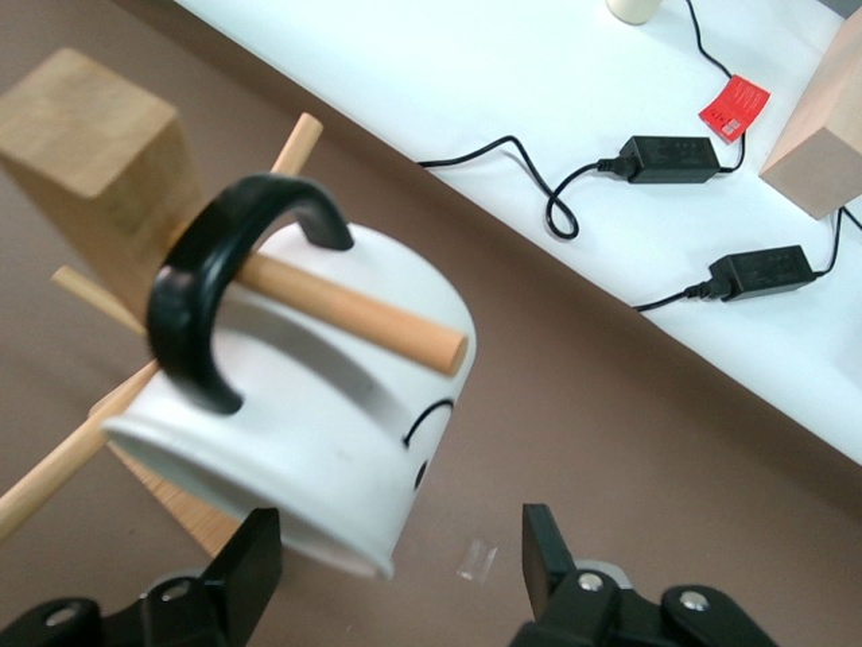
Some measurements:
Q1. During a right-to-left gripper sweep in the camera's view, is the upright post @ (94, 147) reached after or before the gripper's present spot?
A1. after

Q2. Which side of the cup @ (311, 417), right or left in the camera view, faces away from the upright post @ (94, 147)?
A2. right

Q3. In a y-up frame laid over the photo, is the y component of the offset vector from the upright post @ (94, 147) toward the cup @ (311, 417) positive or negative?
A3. negative

